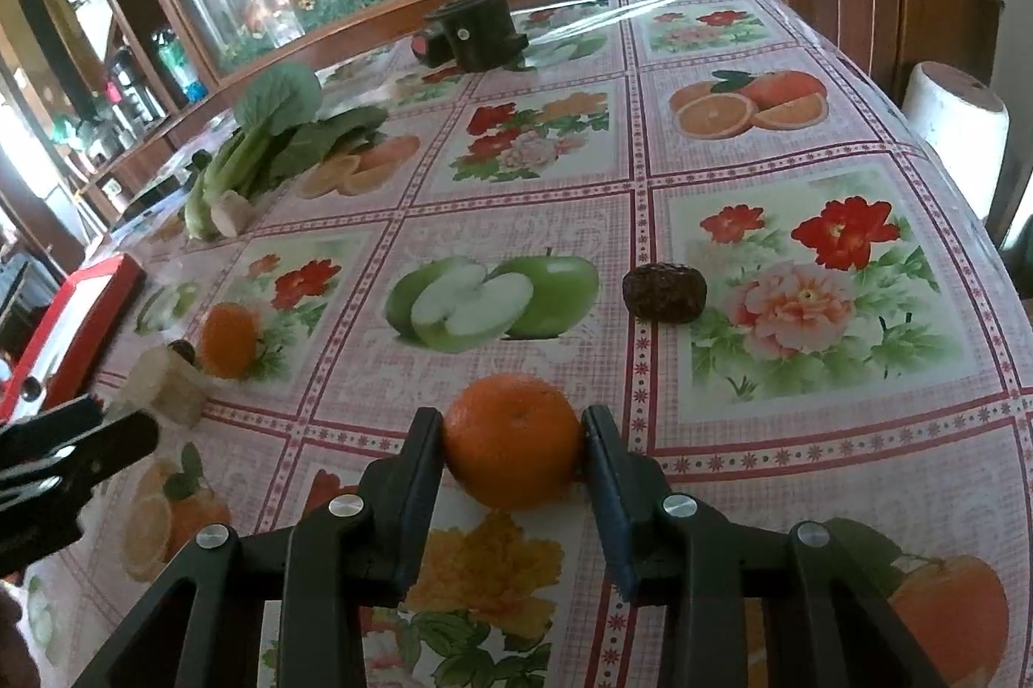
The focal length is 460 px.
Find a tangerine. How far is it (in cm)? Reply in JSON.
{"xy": [512, 429], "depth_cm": 10.3}
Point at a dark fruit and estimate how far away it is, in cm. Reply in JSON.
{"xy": [656, 292], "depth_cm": 13.4}
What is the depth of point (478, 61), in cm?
33.7
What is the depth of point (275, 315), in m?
0.209
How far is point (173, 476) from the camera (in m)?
0.159
